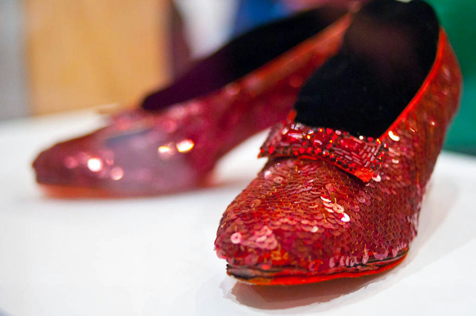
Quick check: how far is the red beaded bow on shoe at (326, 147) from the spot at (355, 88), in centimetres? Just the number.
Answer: 4.2
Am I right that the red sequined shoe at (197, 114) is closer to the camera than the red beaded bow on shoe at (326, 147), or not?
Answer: No
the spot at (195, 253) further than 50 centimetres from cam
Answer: No
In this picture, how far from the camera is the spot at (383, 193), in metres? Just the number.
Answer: 0.294
